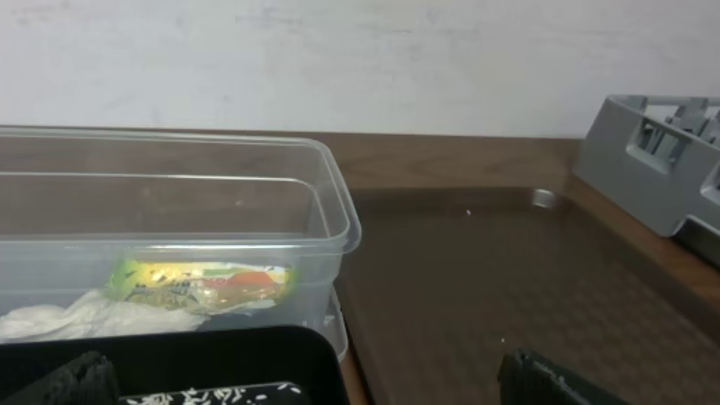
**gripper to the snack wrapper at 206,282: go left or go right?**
Left.

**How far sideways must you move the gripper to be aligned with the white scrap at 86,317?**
Left: 5.2 inches.

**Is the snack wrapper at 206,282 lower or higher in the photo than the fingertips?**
Higher.

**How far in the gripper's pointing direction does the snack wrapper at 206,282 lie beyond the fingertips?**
7.2 inches.

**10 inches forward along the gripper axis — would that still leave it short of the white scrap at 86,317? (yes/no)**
No.

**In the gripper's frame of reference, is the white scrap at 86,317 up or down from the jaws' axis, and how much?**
Down: 4.1 inches.

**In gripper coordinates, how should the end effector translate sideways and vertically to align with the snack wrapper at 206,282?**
Left: 2.6 inches and down: 4.1 inches.

